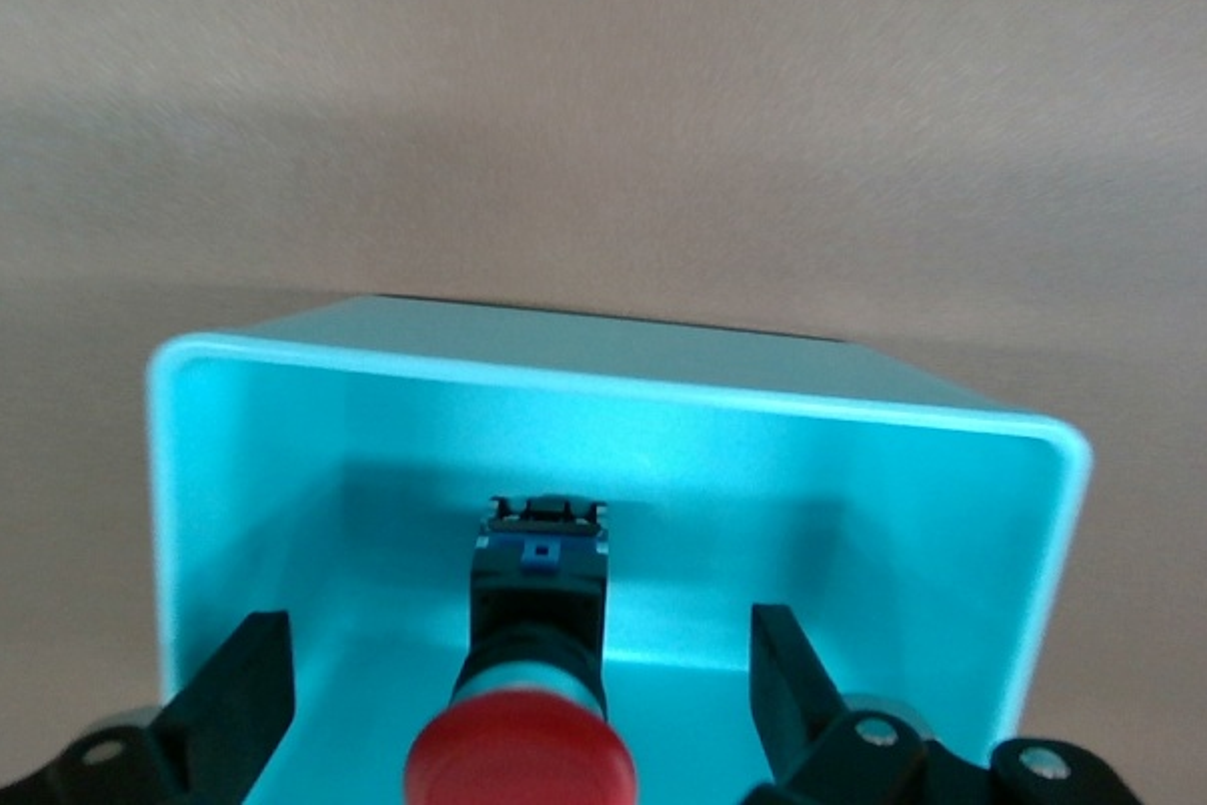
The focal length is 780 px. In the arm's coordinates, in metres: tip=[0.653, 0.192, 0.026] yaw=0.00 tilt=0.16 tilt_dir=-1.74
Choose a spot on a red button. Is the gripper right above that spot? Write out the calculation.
Red button: at (523, 755)
Going straight down, the gripper lands at: (537, 543)
Offset right in the image ≈ 0.003 m
Offset up in the image ≈ 0.008 m (as if seen from straight overhead; perspective puts the point's pixel below the landing spot)
Image right, in the arm's axes = (cos(yaw), sin(yaw)) = (cos(0.00), sin(0.00)) = (1.000, 0.000)
Image up, in the arm's axes = (-sin(yaw), cos(yaw)) = (0.000, 1.000)
Move = offset right × image right + offset up × image up = 0.003 × (1.000, 0.000) + 0.008 × (0.000, 1.000) = (0.003, 0.008) m
New position = tip + move = (0.653, 0.192) + (0.003, 0.008) = (0.656, 0.200) m
Length of the move = √(0.003² + 0.008²) = 0.009 m
Lined up (within 0.02 m)? 0.009 < 0.02, so yes
